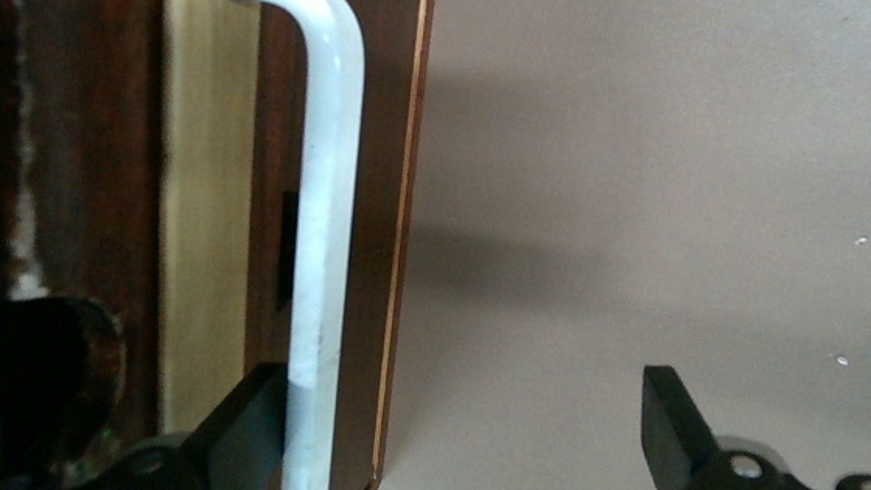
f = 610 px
<question>My fingers vs the white handle near (333,103): how far apart, left to right, in meters?</question>
<answer>It comes to 0.024m to the left.</answer>
